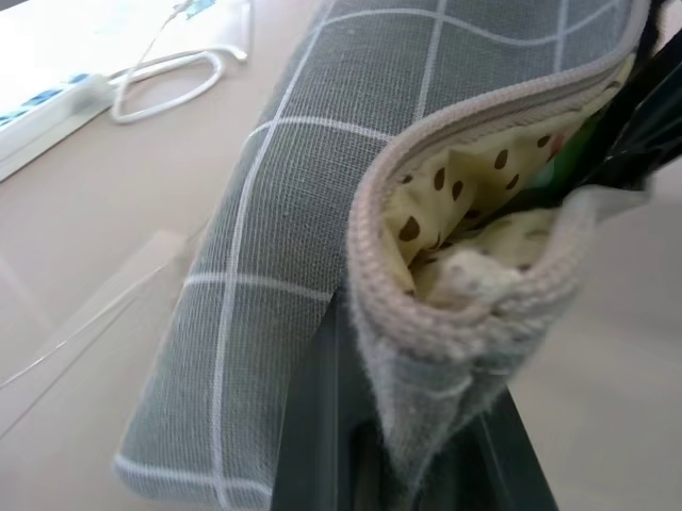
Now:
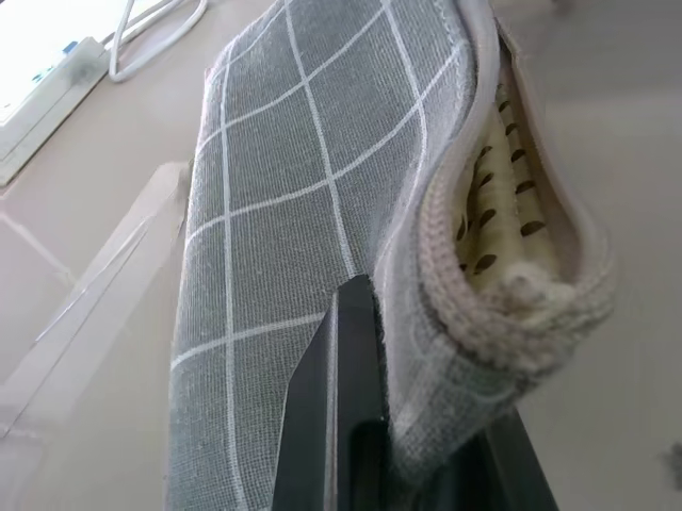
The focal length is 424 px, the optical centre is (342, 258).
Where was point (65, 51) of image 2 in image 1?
[73, 81]
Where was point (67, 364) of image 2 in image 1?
[37, 421]
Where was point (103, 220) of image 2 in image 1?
[90, 273]
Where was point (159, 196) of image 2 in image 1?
[152, 266]
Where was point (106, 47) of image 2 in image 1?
[111, 82]
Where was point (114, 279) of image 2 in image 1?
[97, 341]
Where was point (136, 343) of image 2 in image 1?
[116, 416]
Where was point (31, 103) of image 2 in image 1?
[27, 124]
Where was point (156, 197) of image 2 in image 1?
[148, 265]
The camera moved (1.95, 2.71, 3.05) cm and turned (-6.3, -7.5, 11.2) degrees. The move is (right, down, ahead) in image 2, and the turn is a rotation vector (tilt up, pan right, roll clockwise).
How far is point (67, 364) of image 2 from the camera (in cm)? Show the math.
Match in image 1: (37, 421)
Lens distortion: small
Corrected for the turn = (37, 421) rotated by (6.3, 7.5, -11.2) degrees = (152, 404)
Shift in x = 152 - 67 = 85 px
Pixels from centre = 152 - 342 = -190 px
Depth = (focal length * move right - pixels from centre * move ahead) / shift = (424 * 1.95 - (-190) * 3.05) / 85 = (826.8 - (-579.5)) / 85 = 1406.3 / 85 = 16.5 cm
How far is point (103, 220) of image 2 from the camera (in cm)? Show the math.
Match in image 1: (90, 273)
Lens distortion: small
Corrected for the turn = (90, 273) rotated by (6.3, 7.5, -11.2) degrees = (163, 267)
Shift in x = 163 - 103 = 60 px
Pixels from centre = 163 - 342 = -179 px
Depth = (focal length * move right - pixels from centre * move ahead) / shift = (424 * 1.95 - (-179) * 3.05) / 60 = (826.8 - (-545.95)) / 60 = 1372.75 / 60 = 22.9 cm
